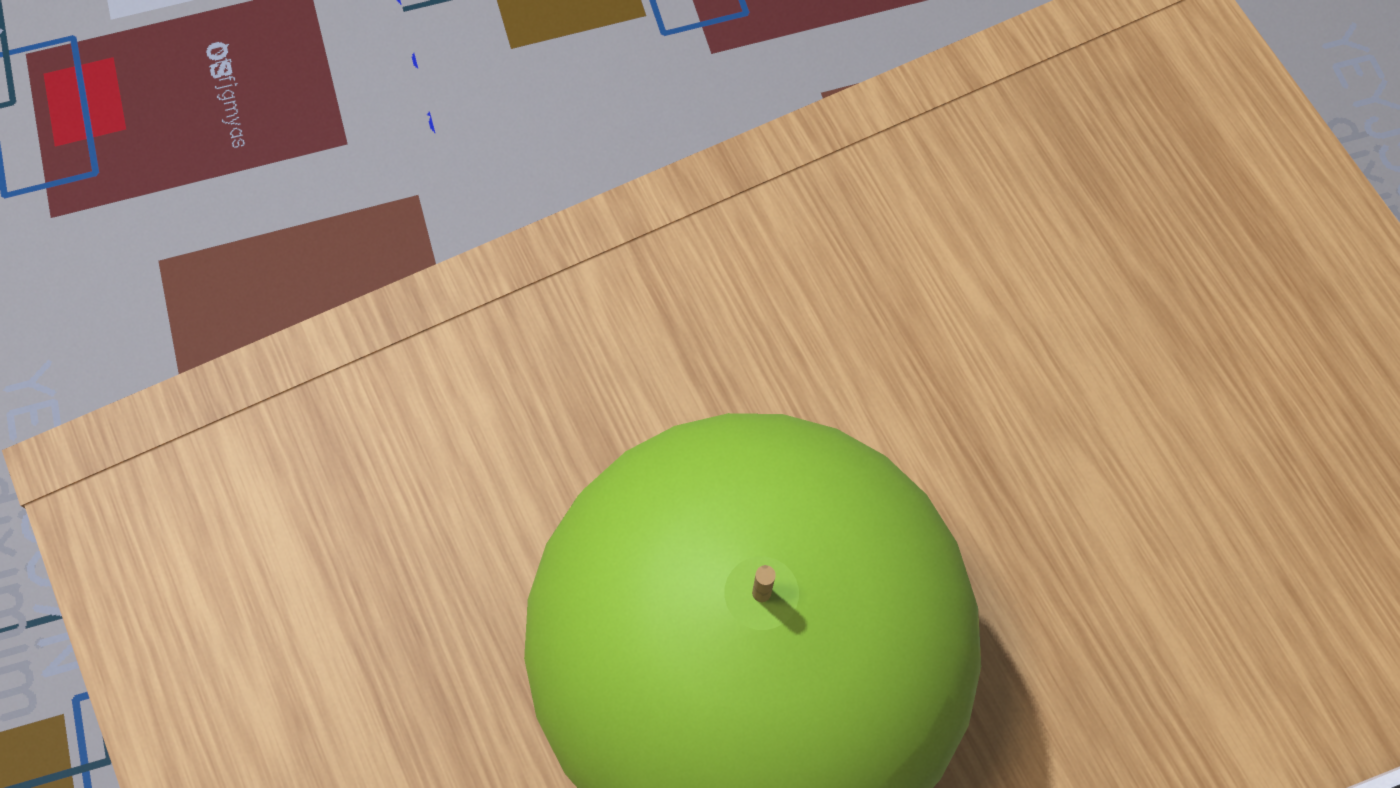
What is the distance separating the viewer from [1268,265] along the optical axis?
0.273m

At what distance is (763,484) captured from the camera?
0.635 ft

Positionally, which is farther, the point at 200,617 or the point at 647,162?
the point at 647,162

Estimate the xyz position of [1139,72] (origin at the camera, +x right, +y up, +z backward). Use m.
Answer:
(0.089, 0.065, -0.288)

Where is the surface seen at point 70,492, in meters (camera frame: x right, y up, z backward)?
(-0.113, -0.018, -0.255)

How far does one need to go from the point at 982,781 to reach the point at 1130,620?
0.039 metres

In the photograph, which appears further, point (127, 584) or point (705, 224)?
point (705, 224)

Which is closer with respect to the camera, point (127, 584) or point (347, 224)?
point (127, 584)

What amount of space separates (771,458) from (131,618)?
12.4 centimetres

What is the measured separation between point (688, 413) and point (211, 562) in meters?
0.089

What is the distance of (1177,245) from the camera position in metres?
0.274

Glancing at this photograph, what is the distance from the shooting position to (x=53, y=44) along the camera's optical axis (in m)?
0.837

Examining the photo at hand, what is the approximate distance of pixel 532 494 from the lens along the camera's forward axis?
25.6 cm

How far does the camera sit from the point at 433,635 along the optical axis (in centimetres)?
24.7

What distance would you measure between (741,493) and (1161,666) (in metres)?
0.097

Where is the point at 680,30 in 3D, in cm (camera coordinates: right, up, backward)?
(-1.2, 21.6, -84.4)

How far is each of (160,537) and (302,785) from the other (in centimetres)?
5.2

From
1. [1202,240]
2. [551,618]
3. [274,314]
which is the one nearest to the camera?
[551,618]

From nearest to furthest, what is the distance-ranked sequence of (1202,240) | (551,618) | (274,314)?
(551,618) < (1202,240) < (274,314)

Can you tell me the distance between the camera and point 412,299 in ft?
0.880

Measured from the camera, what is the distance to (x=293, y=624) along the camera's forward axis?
0.247 metres

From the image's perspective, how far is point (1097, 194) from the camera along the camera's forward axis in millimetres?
278

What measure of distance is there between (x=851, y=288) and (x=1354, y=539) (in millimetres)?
101
